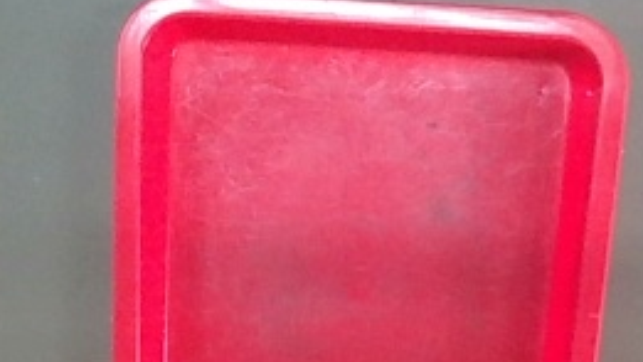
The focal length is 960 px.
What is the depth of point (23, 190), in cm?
53.6
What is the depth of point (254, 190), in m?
0.532
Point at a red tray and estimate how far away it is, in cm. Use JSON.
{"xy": [365, 190], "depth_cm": 53.1}
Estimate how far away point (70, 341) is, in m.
0.554
